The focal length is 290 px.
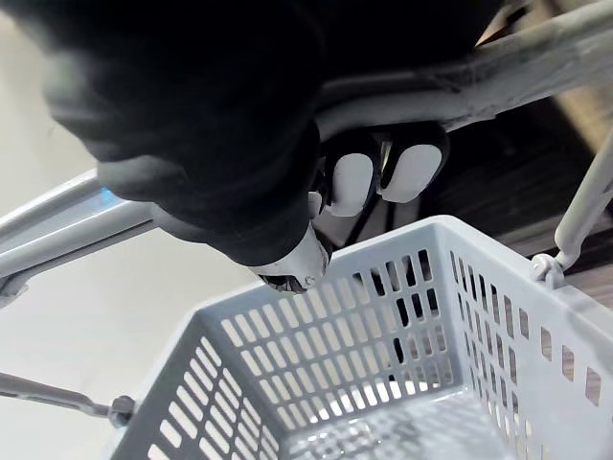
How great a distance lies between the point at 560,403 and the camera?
152 millimetres

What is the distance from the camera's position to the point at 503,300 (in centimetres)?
19.2

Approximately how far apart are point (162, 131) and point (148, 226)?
7.4cm

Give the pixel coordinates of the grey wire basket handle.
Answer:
(507, 66)

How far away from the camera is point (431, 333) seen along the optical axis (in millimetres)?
299

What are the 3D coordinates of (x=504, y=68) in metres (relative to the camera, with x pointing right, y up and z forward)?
(0.047, 0.039, 0.065)

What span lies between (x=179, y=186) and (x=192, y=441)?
25.8cm

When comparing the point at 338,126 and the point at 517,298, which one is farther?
the point at 517,298

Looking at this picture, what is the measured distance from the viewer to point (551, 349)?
151 millimetres

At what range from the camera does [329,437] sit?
328 mm

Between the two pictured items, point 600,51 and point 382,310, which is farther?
point 382,310

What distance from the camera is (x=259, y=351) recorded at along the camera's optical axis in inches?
12.61

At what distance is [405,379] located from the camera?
31.5 cm

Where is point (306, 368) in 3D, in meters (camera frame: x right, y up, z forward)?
(0.009, -0.147, 0.330)

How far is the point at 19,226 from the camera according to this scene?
90 millimetres

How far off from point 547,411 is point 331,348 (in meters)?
0.19

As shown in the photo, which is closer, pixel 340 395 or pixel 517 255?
pixel 517 255

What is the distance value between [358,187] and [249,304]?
0.23 m
